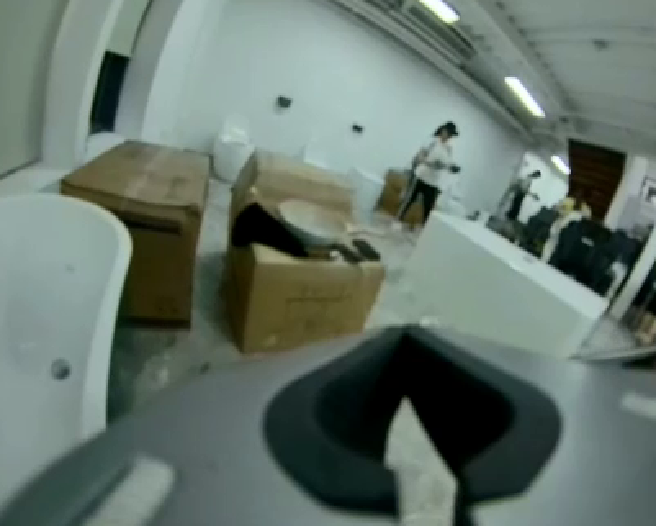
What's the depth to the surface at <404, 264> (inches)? 86.6
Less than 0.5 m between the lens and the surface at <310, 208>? no
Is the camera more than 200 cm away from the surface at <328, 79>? yes
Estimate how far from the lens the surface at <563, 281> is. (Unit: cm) 121.9
